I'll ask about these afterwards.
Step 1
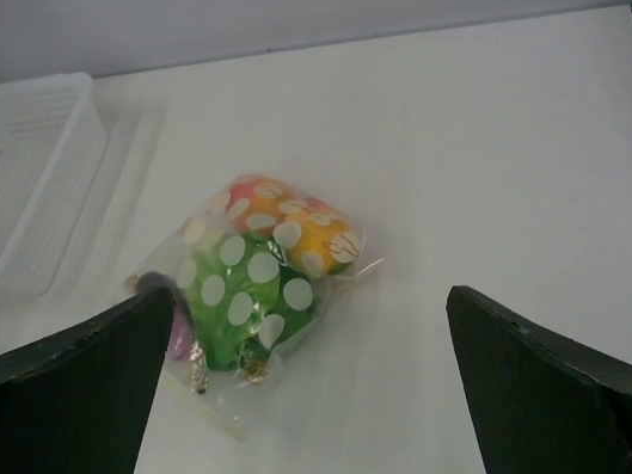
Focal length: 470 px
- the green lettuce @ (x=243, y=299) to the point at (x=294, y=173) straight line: 9.4 in
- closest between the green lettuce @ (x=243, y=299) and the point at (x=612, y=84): The green lettuce @ (x=243, y=299)
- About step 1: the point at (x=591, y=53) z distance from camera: 23.6 in
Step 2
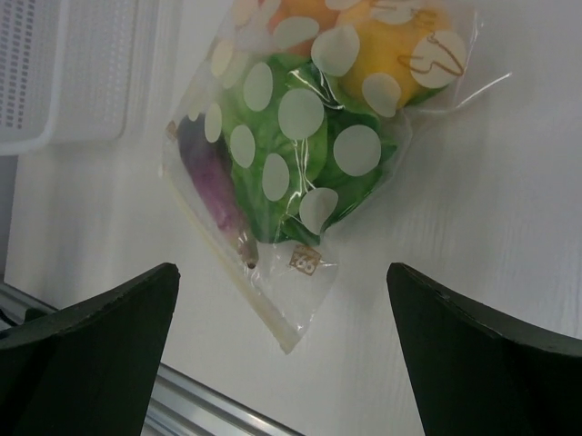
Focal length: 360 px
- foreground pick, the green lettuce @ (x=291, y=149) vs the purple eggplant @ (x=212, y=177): The green lettuce
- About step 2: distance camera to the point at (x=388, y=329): 10.8 in
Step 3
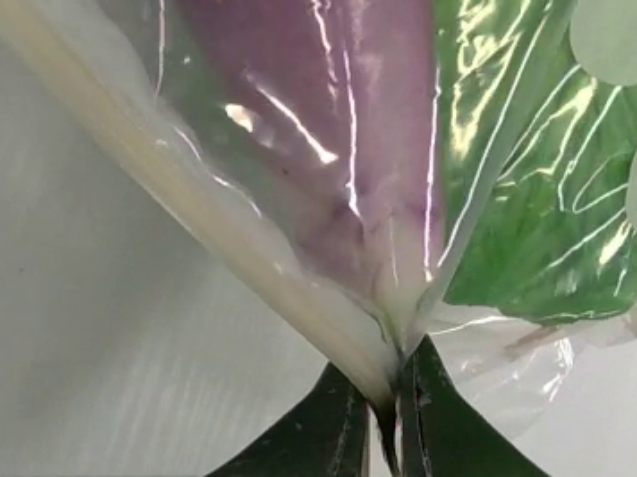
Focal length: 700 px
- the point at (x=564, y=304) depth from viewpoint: 5.8 in
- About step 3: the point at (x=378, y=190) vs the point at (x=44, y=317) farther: The point at (x=44, y=317)
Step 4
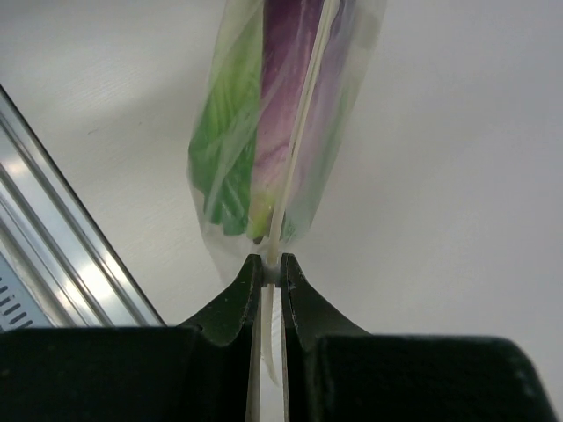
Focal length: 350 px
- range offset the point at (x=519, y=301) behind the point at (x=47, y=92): 3.1 in
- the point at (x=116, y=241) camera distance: 14.8 in
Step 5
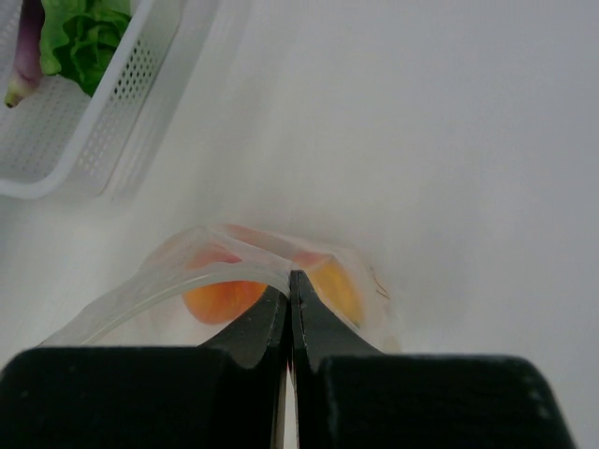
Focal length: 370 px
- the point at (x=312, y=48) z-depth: 18.2 in
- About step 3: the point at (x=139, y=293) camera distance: 6.8 in
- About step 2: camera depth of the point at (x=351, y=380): 11.3 in
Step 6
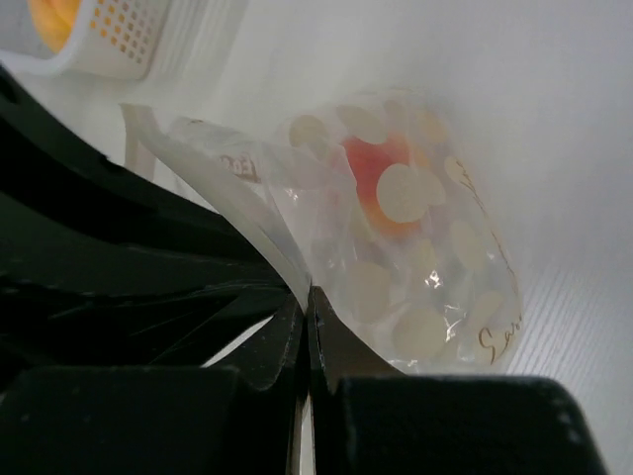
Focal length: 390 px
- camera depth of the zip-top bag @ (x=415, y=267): 11.6 in
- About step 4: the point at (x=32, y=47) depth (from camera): 14.8 in
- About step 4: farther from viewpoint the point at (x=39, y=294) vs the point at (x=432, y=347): The point at (x=39, y=294)
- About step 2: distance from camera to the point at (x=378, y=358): 10.9 in
